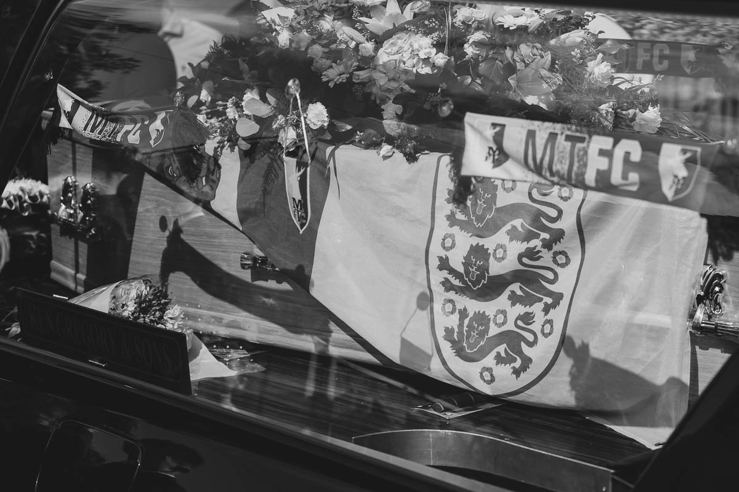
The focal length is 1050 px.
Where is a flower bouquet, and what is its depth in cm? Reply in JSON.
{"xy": [154, 314], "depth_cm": 268.3}
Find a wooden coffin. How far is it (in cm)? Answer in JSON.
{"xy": [219, 270], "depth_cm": 268.7}
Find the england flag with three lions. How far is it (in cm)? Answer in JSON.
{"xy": [492, 262], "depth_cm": 265.2}
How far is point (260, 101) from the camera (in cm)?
255.9
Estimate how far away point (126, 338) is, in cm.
250.9
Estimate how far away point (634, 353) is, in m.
2.339
